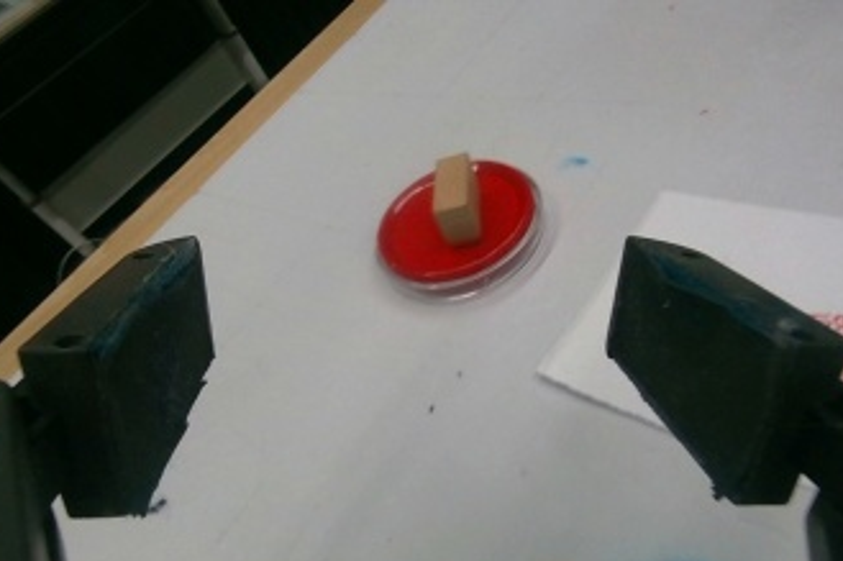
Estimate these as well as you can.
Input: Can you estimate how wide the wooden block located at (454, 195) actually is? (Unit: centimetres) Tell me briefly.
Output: About 1.9 cm, judging by the image.
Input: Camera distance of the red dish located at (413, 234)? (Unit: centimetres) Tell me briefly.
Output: About 26.6 cm.
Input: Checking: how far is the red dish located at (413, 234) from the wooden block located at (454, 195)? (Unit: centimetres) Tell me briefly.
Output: About 3.8 cm.
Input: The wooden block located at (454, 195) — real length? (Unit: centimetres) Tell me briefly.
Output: Approximately 4.0 cm.
